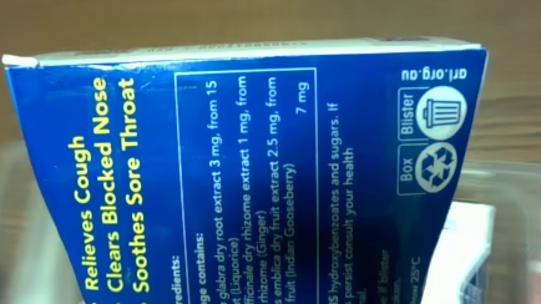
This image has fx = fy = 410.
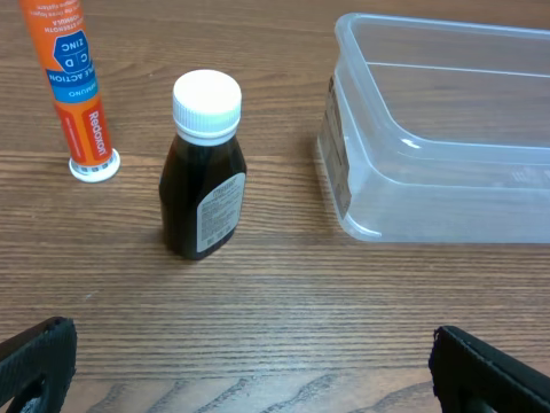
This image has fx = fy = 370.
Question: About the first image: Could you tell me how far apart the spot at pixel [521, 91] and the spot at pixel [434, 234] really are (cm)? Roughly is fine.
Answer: Close to 29 cm.

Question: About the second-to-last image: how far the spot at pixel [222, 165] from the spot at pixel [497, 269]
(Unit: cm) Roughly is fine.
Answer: They're about 28 cm apart.

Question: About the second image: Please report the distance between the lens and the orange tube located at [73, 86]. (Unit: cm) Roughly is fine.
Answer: It's 20 cm away.

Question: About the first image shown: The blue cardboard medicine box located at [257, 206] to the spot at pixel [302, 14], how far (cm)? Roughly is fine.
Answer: About 31 cm, straight-line.

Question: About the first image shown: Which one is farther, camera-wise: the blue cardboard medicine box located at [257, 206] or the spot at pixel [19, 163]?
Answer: the spot at pixel [19, 163]

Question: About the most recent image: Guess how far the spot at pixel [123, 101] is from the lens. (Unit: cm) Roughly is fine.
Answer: Roughly 31 cm.

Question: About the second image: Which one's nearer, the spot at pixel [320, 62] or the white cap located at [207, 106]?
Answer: Closer: the white cap located at [207, 106]

